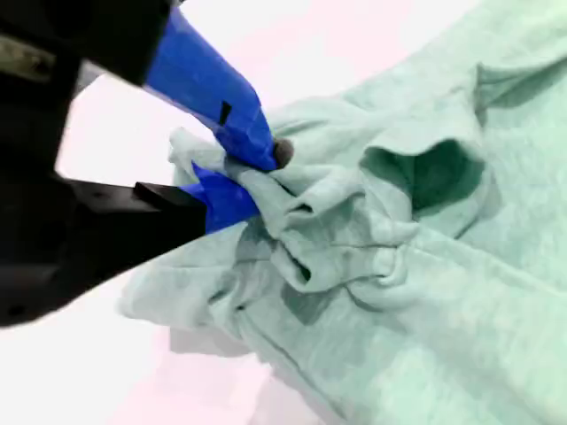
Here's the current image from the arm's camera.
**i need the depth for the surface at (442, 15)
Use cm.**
approx. 18 cm

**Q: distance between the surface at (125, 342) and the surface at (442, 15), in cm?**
approx. 22 cm

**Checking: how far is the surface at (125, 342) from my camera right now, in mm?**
approx. 186 mm

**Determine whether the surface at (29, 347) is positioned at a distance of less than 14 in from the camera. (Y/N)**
Y

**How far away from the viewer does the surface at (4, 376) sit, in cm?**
approx. 23 cm

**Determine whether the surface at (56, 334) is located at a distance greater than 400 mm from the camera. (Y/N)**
N

